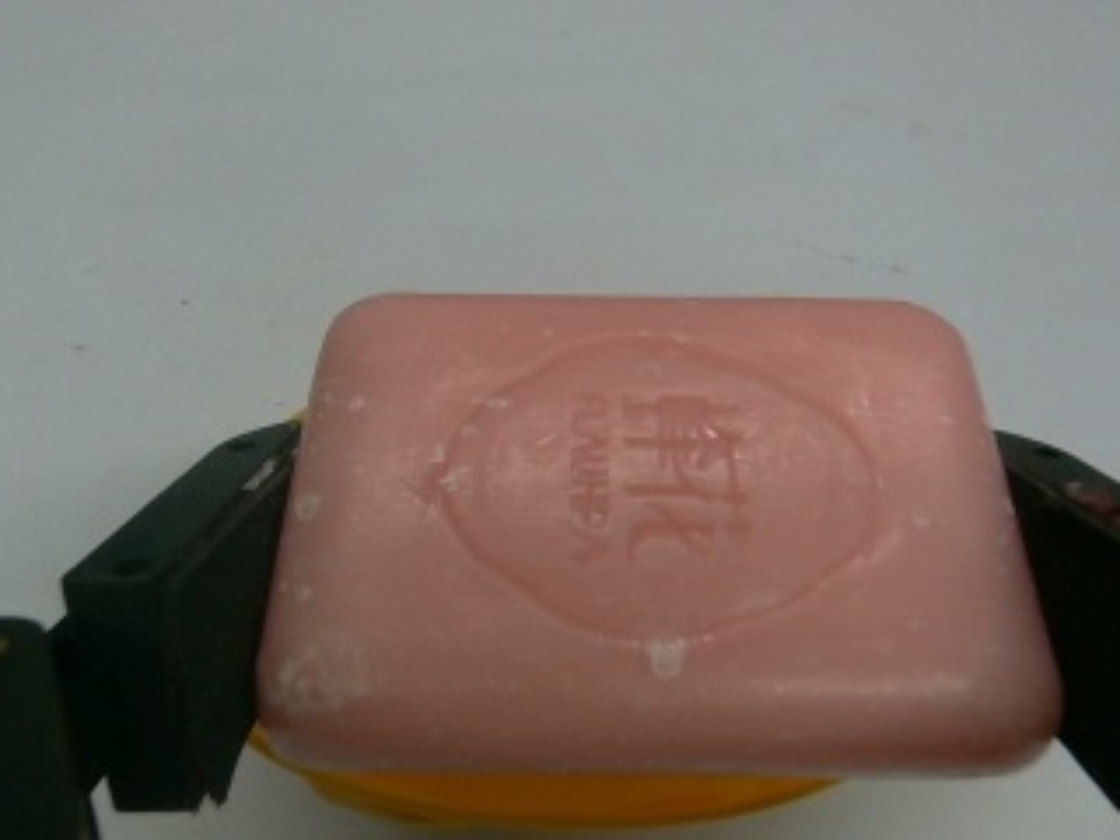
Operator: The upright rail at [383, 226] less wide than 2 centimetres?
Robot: This photo doesn't show any upright rail.
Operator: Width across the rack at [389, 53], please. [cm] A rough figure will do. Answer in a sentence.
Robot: The camera can't see the rack from here.
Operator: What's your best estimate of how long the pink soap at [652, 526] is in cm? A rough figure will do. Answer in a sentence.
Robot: The length of the pink soap at [652, 526] is about 7 centimetres.
